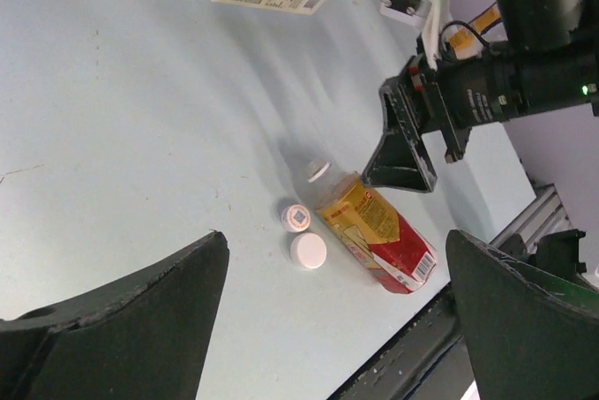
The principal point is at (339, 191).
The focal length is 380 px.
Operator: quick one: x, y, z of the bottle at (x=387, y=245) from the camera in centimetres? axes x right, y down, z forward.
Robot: (5.2, 5.9, 41.0)
